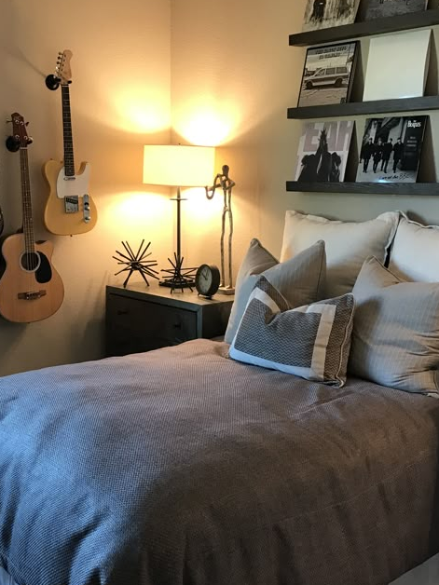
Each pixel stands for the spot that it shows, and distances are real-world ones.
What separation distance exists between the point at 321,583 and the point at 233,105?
2575 mm

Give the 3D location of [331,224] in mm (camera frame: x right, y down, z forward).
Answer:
(468, -289, 3302)

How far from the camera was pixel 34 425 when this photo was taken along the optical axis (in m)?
2.19

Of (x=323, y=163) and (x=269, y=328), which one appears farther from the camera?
(x=323, y=163)

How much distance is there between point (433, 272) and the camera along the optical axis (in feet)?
9.33

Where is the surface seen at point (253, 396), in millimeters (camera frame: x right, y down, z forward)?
(101, 315, 2411)

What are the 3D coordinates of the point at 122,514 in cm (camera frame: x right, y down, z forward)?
(-22, 50, 178)

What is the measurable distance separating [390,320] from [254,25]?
6.13 feet

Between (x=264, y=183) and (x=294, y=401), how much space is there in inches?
66.2

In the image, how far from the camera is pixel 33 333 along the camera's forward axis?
3855mm

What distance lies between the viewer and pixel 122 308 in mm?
3969

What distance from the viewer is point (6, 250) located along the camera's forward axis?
3.54 metres

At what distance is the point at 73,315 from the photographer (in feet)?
13.2

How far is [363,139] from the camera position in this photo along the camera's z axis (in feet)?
10.9

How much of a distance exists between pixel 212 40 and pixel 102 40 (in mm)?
571

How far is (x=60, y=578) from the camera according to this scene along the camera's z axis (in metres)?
1.84

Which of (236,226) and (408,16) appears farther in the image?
(236,226)

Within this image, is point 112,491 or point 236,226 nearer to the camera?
point 112,491

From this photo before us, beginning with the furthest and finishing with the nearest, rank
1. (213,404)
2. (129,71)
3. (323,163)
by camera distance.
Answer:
(129,71) > (323,163) > (213,404)

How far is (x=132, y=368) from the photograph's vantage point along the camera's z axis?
2.68 meters

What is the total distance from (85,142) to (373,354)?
2.03 metres

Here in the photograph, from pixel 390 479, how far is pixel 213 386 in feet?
1.99

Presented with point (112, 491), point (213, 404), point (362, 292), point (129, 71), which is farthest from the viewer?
point (129, 71)
